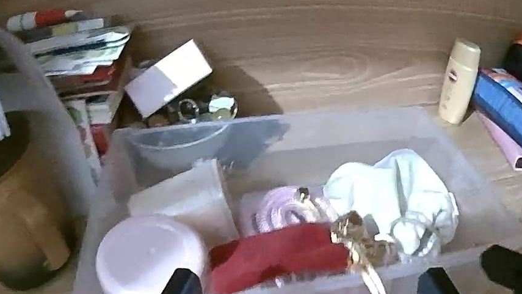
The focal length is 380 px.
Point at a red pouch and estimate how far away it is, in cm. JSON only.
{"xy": [243, 263], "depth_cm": 18.1}
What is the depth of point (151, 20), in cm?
31.2
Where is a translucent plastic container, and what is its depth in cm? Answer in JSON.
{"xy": [264, 153], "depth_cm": 30.5}
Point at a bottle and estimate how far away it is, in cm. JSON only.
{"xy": [464, 59], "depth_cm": 38.2}
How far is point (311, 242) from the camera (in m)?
0.20
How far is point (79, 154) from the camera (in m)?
0.26
